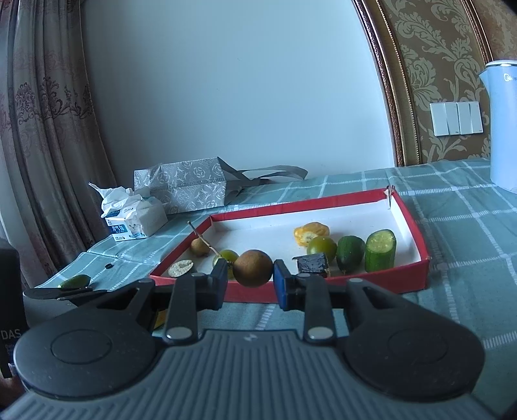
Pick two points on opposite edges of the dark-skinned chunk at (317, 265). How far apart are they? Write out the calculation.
Actual size ~ 3.0 cm
Edge pixels: (297, 269), (328, 263)
Size in pixels = sqrt((328 - 297)**2 + (269 - 263)**2) = 32 px
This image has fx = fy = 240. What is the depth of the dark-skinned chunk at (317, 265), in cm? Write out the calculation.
Distance = focal length * actual size / size in pixels = 240 * 3.0 / 32 = 22.5 cm
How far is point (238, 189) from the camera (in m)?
0.619
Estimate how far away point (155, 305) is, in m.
0.081
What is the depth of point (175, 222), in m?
0.558
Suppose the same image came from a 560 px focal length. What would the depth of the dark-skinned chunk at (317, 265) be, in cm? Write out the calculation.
Distance = focal length * actual size / size in pixels = 560 * 3.0 / 32 = 52.5 cm
